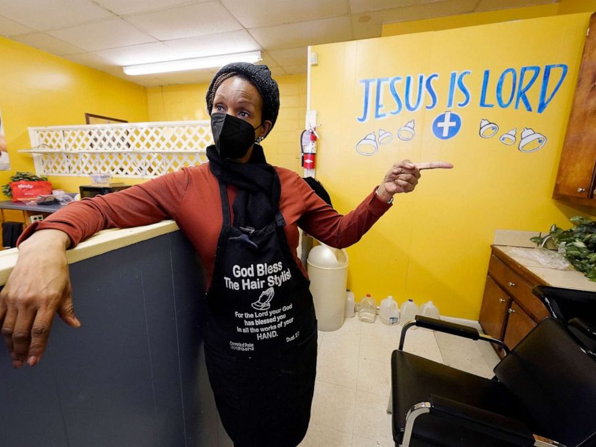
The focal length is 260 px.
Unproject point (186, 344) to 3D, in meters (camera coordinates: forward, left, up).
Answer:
(0.88, 0.38, -0.41)

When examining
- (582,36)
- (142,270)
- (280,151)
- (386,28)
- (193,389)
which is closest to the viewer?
(142,270)

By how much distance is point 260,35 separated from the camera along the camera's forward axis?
2915mm

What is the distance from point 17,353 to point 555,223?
2820mm

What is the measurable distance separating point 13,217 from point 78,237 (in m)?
3.37

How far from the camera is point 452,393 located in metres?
1.06

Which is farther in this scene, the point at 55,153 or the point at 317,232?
the point at 55,153

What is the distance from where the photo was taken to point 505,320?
1781mm

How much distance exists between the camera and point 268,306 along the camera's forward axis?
29.8 inches

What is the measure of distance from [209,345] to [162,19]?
3.22 meters

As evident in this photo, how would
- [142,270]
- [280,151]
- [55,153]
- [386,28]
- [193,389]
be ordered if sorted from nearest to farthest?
[142,270], [193,389], [386,28], [55,153], [280,151]

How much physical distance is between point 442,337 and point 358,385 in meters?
0.93

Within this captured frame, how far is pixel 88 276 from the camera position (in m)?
0.54

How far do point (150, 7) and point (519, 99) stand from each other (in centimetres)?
320

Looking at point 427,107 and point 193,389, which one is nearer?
point 193,389

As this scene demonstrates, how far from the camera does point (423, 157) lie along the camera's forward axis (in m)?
2.10

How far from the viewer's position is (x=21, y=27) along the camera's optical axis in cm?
268

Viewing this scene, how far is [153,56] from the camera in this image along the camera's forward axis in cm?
345

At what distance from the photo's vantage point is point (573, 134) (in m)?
1.75

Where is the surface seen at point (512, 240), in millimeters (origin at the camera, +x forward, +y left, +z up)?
(2037, -1657, -132)

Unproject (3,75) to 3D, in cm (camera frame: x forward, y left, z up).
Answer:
(287, 331, 167)

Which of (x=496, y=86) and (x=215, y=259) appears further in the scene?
(x=496, y=86)

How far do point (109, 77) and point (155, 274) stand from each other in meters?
4.87
